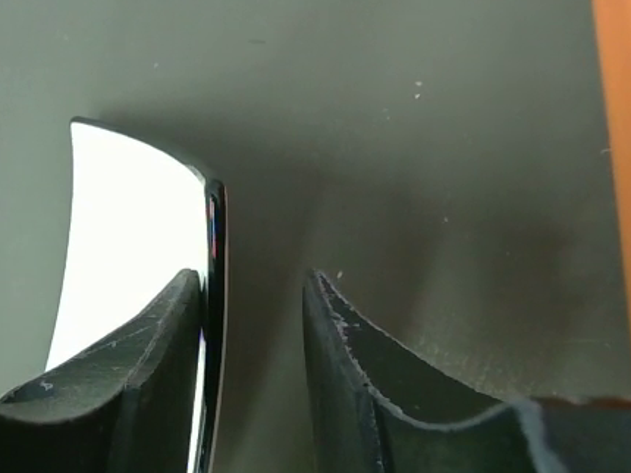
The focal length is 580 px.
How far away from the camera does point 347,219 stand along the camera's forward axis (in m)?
0.255

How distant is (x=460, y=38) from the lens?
23.6 cm

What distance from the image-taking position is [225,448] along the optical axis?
0.919 ft

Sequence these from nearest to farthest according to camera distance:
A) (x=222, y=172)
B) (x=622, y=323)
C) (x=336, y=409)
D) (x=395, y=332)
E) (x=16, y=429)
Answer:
1. (x=16, y=429)
2. (x=336, y=409)
3. (x=622, y=323)
4. (x=395, y=332)
5. (x=222, y=172)

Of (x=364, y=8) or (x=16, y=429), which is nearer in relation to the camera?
(x=16, y=429)

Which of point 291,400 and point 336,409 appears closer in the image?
point 336,409

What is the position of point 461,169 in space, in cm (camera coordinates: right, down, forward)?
(5.9, -2.7, 23.6)

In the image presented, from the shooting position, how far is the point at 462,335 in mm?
237

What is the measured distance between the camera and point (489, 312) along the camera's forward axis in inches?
9.19

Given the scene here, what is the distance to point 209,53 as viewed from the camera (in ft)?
0.926

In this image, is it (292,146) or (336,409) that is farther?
(292,146)

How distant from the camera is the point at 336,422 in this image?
90 millimetres

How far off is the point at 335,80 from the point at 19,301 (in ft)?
0.760

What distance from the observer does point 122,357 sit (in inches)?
3.44

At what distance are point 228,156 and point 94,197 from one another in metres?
0.078

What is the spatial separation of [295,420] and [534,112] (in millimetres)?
166

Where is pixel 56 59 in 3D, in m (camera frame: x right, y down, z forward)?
(-0.154, -0.105, 0.324)

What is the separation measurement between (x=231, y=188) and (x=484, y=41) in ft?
0.428

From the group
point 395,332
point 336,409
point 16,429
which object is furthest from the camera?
point 395,332

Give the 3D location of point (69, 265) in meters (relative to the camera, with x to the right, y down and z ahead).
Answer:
(-0.140, 0.016, 0.318)

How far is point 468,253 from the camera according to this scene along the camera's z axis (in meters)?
0.236

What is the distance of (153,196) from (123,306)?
5.9cm

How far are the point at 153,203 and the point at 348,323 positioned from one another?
15.9 centimetres
